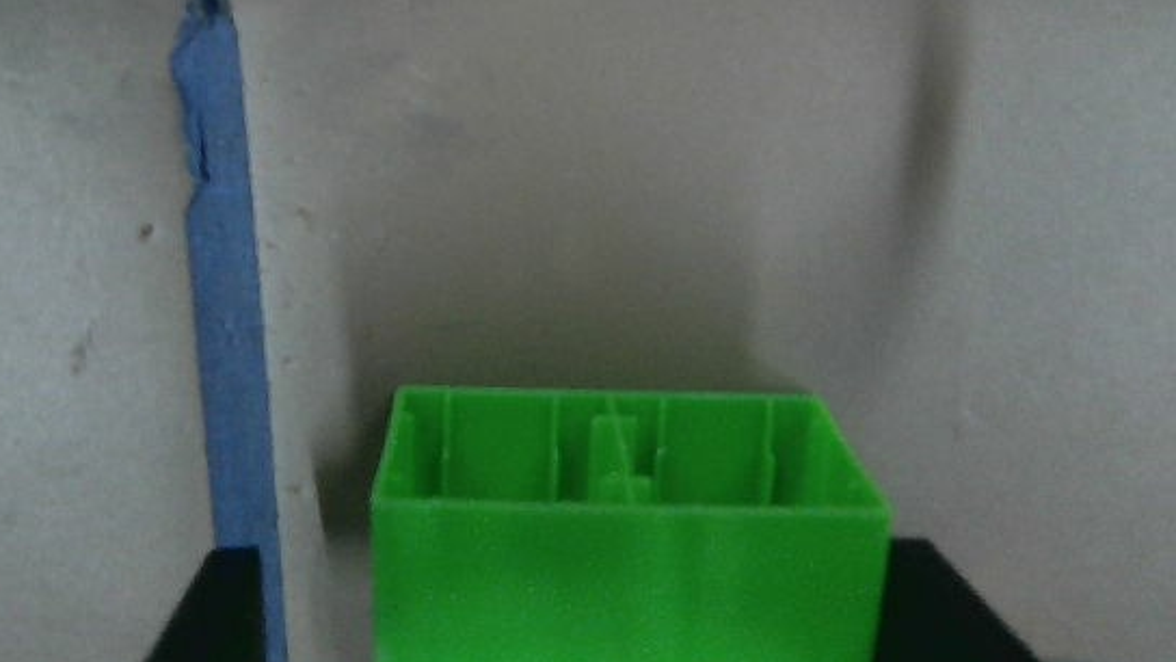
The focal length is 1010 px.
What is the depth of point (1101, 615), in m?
0.160
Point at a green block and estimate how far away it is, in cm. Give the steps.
Position in the image: (597, 559)
Edges: (375, 554), (885, 554)
Size in the image = 885 - 375 = 510 px
True size ≈ 6.1 cm
Distance = focal length * true size / size in the image = 1010 * 6.1 / 510 = 12.1 cm
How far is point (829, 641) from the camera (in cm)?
12.1
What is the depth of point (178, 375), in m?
0.152
